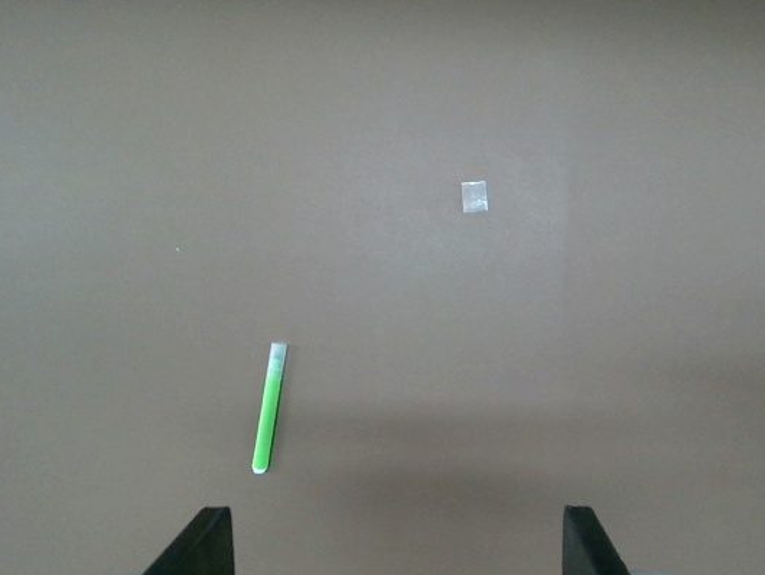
Question: How far is it, along the gripper's heading, from the fingertips to the green pen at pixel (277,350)? Tell me briefly.
Answer: That'd be 39.4 cm.

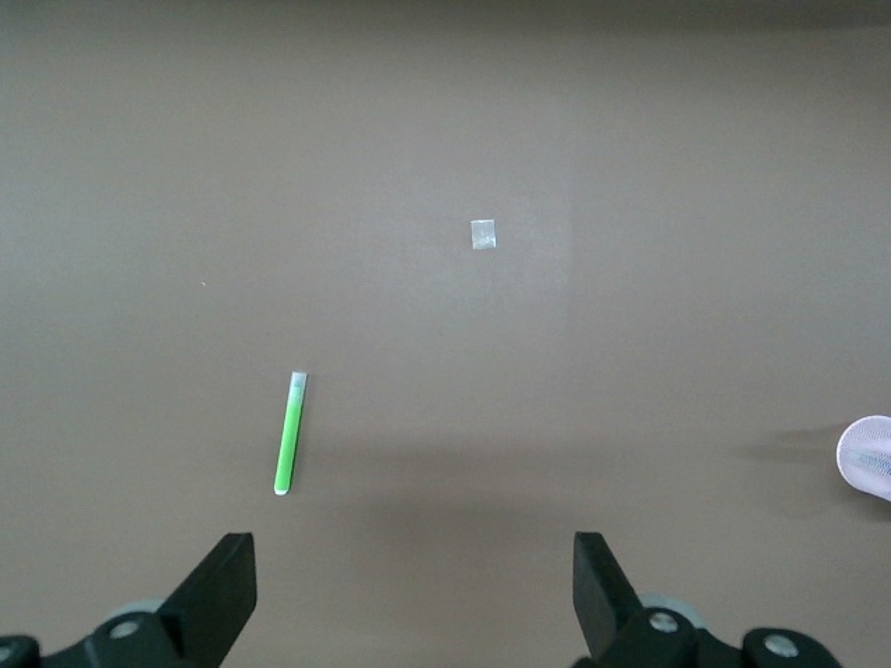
Question: How far is it, along the gripper's heading, from the fingertips to the green pen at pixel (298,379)? Tell me briefly.
Answer: That'd be 40.8 cm.

